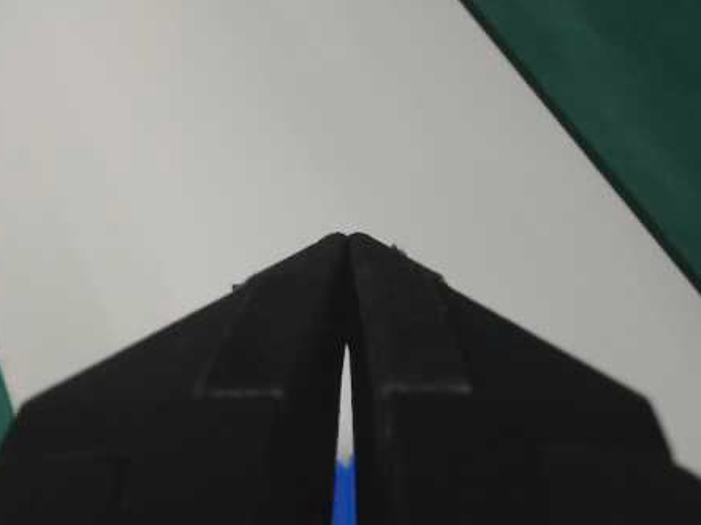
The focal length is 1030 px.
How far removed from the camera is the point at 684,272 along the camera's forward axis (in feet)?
1.171

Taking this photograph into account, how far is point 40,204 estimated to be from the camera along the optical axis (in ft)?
1.359

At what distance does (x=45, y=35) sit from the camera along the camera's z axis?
0.465 m

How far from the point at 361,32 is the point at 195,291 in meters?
0.135

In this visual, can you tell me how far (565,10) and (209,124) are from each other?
15.5 centimetres

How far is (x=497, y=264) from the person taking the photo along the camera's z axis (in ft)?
1.184

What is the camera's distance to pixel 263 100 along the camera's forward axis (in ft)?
1.378

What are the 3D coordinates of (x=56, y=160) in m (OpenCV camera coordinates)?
(-0.122, -0.042, 0.425)

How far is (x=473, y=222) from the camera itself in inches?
14.63

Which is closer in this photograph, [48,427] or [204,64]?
[48,427]

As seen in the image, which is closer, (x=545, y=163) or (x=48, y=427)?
(x=48, y=427)

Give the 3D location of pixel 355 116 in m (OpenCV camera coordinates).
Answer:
(0.002, -0.058, 0.407)

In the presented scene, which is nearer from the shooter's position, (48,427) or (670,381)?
(48,427)

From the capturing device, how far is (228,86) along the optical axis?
0.427 metres

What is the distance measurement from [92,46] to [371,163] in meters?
0.149

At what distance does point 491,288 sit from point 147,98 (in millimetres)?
172

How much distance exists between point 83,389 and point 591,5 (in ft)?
1.240

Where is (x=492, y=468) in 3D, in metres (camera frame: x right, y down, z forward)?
(0.010, 0.015, 0.076)

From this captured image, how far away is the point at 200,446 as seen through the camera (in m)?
0.078

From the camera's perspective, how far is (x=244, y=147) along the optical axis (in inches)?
16.09

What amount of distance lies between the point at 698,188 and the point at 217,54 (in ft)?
0.670
